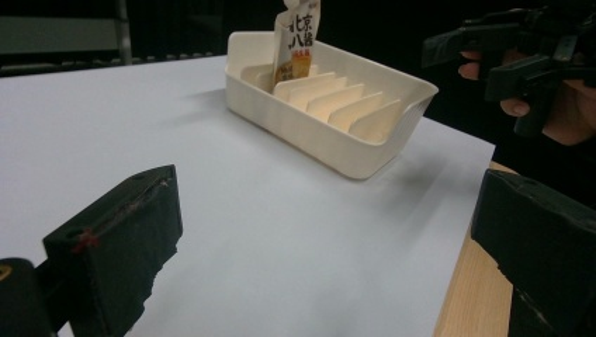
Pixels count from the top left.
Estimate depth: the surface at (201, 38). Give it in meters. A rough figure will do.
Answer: Approx. 2.42m
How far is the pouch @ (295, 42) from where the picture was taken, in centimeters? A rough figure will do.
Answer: Approx. 34cm
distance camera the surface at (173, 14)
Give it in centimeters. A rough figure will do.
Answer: Approx. 219cm
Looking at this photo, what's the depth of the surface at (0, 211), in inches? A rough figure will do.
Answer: Approx. 8in
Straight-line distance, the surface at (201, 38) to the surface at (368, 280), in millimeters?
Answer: Approx. 2604mm
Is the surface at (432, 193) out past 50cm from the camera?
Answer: No
